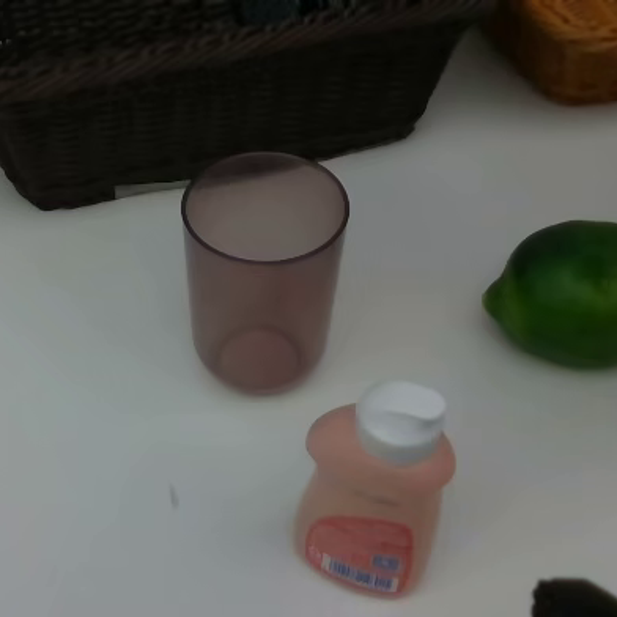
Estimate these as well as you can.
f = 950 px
gripper opening for the cup at pixel (265, 268)	63 mm.
object length the cup at pixel (265, 268)	113 mm.
farther target (the pink bottle at pixel (376, 487), the tan basket at pixel (605, 40))	The tan basket.
the cup at pixel (265, 268) depth estimate	372 mm.
depth of the lime at pixel (589, 293)	421 mm.
